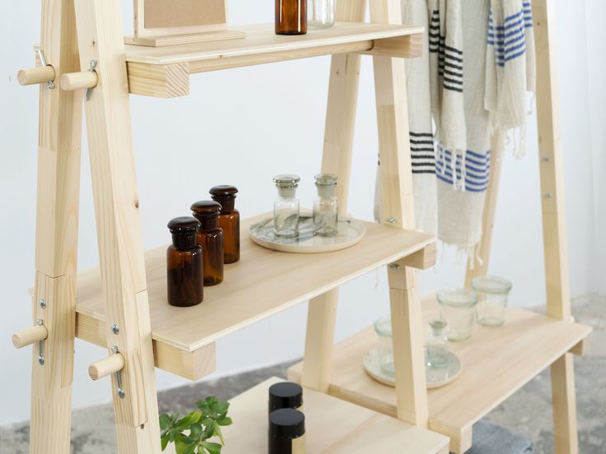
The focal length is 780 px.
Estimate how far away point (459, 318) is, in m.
2.053
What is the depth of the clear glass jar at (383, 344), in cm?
187.4
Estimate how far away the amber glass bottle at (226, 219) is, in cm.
134.2
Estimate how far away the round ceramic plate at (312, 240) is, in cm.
142.7
